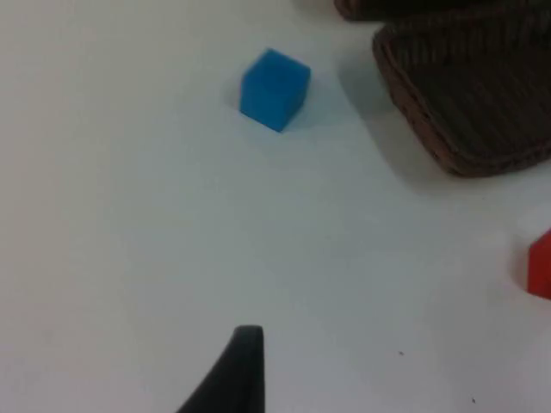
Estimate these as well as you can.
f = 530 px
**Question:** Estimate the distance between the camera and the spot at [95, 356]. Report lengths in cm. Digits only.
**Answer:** 39.0

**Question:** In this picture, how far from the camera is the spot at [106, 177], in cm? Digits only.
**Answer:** 46.9

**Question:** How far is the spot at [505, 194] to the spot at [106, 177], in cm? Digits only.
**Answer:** 37.3

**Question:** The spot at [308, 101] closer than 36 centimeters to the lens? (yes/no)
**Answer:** No

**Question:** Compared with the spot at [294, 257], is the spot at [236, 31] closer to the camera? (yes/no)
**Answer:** No

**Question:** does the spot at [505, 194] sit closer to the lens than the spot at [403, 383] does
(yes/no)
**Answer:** No

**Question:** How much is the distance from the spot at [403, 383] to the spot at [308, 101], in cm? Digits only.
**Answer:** 28.8

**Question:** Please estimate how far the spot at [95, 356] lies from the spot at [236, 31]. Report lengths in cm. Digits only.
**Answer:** 37.3

